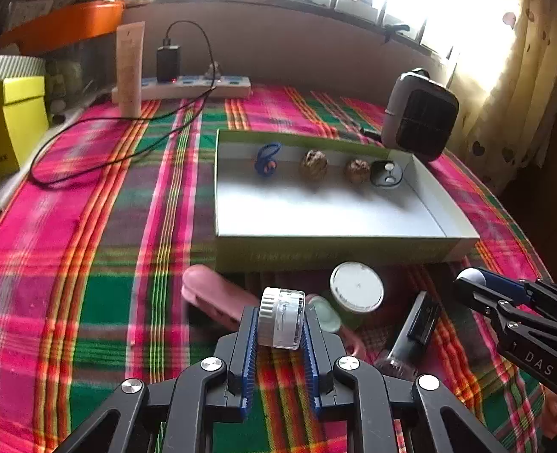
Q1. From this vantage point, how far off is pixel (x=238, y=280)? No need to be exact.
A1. Estimated at 0.17 m.

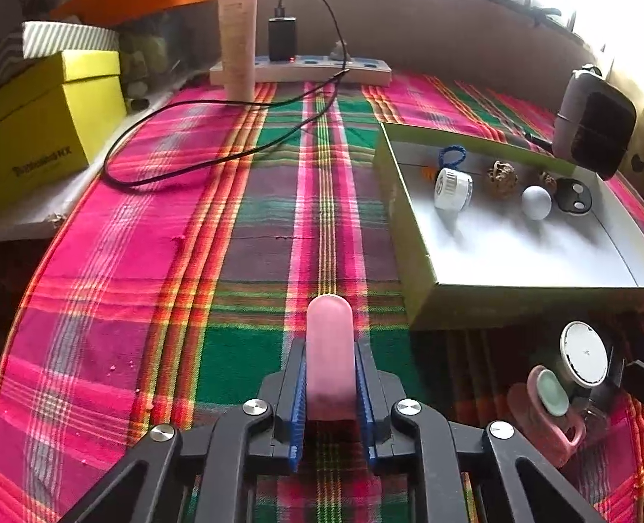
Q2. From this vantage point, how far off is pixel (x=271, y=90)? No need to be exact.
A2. Estimated at 0.34 m.

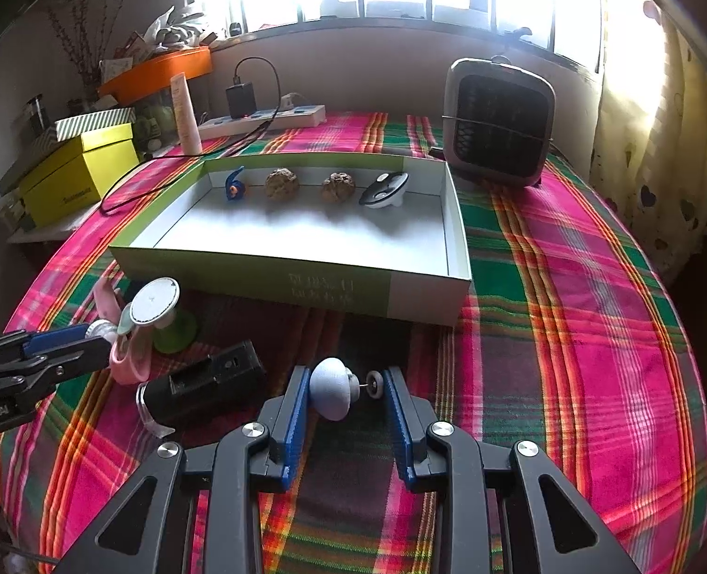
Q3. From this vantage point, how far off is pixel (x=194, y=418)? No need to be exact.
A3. Estimated at 0.10 m.

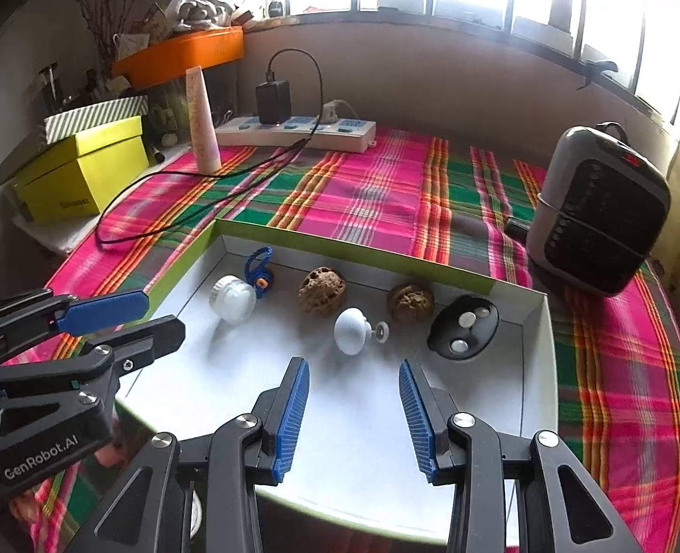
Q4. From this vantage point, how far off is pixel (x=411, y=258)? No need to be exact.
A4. Estimated at 0.17 m.

